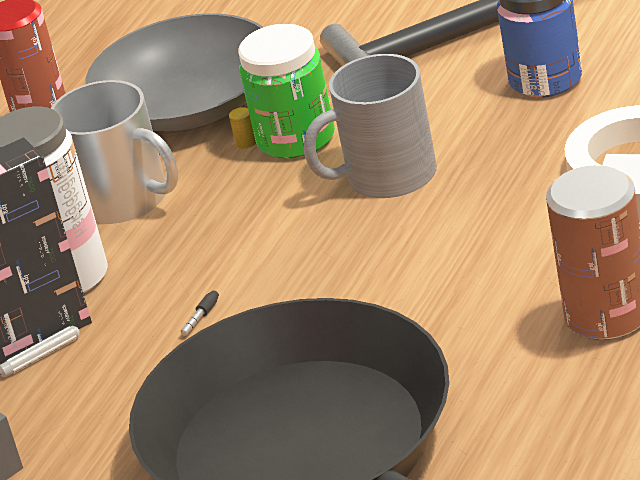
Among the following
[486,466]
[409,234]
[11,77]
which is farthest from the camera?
[11,77]

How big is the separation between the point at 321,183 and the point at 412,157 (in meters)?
0.095

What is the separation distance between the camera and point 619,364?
6.044ft

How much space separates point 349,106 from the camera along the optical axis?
2.029 metres

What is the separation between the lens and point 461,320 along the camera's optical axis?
6.299ft

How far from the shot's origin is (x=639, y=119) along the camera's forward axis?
6.764ft

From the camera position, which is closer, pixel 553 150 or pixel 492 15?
pixel 553 150

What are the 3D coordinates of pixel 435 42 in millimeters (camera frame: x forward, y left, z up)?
(2247, -106, 181)

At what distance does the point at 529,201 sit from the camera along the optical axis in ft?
6.671

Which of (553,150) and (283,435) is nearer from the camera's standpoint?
(283,435)

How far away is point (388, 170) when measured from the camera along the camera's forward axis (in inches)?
81.00

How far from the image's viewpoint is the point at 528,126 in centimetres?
212.4

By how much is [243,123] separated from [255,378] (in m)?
0.334

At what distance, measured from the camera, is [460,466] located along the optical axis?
1.781 metres

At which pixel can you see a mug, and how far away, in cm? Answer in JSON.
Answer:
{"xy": [117, 149], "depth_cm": 207.6}

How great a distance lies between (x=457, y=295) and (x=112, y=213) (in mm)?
337

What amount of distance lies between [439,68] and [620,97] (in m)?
0.181

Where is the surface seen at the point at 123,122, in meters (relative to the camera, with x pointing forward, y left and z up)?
(2.068, 0.166, 0.099)
